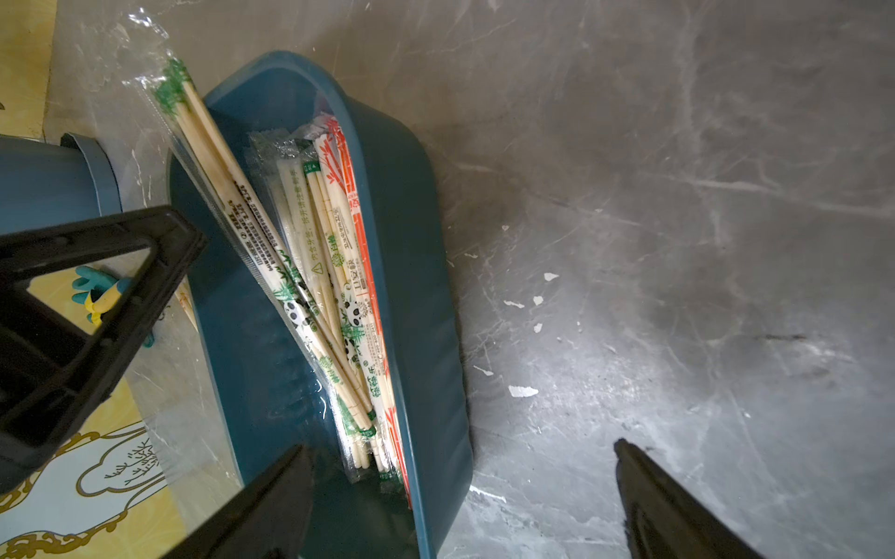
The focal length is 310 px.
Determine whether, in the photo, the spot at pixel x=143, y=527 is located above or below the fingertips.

The spot at pixel x=143, y=527 appears below the fingertips in the photo.

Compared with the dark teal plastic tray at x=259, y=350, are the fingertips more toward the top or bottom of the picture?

The fingertips are closer to the bottom edge than the dark teal plastic tray at x=259, y=350.

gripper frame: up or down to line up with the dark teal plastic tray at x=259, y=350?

To aim directly at the dark teal plastic tray at x=259, y=350, the end effector must shift, in its own frame, down.

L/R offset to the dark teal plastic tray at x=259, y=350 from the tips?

The side offset from the fingertips to the dark teal plastic tray at x=259, y=350 works out to 13.2 cm to the left.

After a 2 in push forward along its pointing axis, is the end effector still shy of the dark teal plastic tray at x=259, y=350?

Yes.

